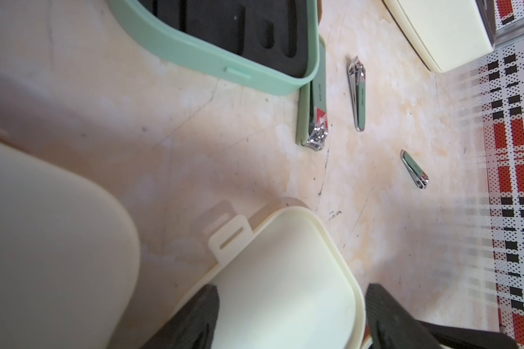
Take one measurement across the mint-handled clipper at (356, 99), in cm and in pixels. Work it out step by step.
Real size ≈ 6.0 cm
Endpoints: (356, 56), (356, 129)
Apparent size = 129 - 56 = 73 px
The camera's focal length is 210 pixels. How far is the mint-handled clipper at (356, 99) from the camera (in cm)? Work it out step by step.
Distance from the camera = focal length × real size / apparent size = 210 × 6.0 / 73 = 17.3 cm
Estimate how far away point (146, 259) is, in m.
0.09
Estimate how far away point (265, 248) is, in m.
0.12
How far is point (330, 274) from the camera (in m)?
0.15
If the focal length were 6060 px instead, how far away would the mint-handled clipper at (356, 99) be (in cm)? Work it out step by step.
Distance from the camera = focal length × real size / apparent size = 6060 × 6.0 / 73 = 498.1 cm
